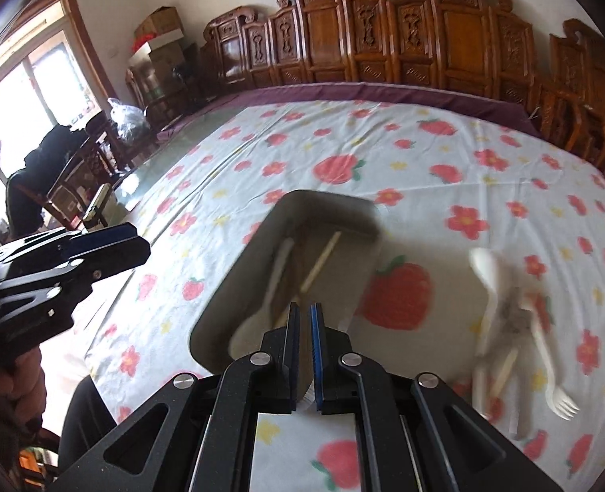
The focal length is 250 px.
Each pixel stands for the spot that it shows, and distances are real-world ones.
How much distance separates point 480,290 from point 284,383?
228 millimetres

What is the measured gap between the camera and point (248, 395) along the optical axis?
2.44 inches

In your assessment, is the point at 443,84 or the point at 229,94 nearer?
the point at 443,84

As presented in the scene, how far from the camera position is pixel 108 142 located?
1.157 m

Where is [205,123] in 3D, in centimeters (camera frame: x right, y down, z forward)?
(-34.1, -43.1, 74.2)

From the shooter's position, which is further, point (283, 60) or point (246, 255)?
point (283, 60)

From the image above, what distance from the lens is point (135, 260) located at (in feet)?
0.410

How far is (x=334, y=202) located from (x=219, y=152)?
1.311 ft

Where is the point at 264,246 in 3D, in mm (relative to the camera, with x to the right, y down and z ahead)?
(-41, 1, 263)

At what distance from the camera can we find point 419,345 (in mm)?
190

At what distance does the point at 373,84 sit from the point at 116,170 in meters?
1.514

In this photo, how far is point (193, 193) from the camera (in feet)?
1.445

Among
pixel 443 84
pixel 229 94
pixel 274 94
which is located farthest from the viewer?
pixel 229 94

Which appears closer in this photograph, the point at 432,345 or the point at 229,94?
the point at 432,345

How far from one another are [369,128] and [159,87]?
172.2 centimetres

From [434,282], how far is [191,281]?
0.961 ft

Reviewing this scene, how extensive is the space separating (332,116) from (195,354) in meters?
0.534

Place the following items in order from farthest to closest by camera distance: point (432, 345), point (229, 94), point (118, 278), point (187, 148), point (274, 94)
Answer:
point (229, 94) > point (274, 94) > point (187, 148) > point (118, 278) > point (432, 345)

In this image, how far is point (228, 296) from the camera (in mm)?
227

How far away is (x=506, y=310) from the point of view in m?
0.178

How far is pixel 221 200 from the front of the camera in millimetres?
398

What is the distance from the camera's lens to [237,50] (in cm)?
120.8

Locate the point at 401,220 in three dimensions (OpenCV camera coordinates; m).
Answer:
(0.119, -0.031, 0.281)
